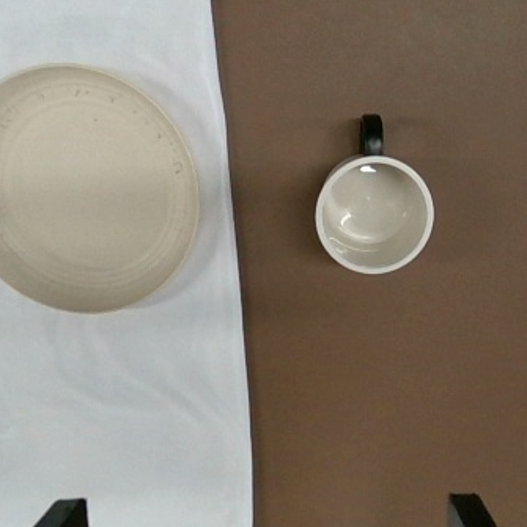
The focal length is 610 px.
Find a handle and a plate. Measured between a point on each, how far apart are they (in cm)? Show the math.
Handle: pixel (370, 121), depth ≈ 50.6 cm
Plate: pixel (76, 189), depth ≈ 56.3 cm
Gap across the image ≈ 27.1 cm
Depth gap = 56.3 - 50.6 = 5.7 cm
Straight-line distance = sqrt(gap across the image^2 + depth gap^2) = sqrt(27.1^2 + 5.7^2) = 27.7 cm
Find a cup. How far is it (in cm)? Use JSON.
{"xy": [373, 208], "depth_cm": 56.6}
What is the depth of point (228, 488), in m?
0.661
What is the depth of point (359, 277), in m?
0.590
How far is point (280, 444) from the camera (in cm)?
64.6
